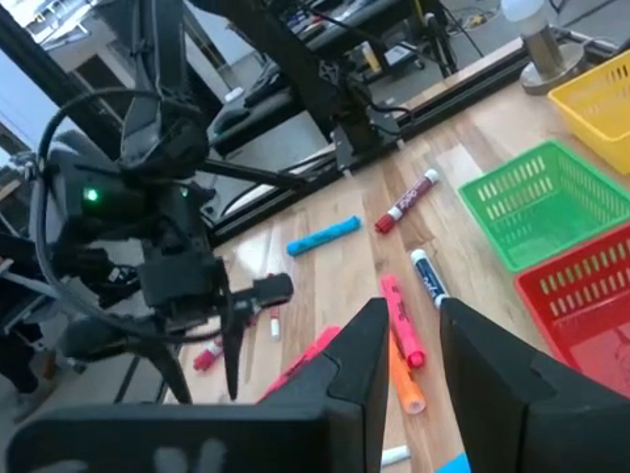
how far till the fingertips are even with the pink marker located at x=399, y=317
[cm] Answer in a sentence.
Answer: Measured along the approach axis, the fingertips are short of the pink marker located at x=399, y=317 by 27.5 centimetres.
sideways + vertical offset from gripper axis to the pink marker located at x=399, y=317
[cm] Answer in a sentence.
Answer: Aligning the claw with the pink marker located at x=399, y=317 in the gripper's frame takes 1.5 centimetres right and 16.7 centimetres down.
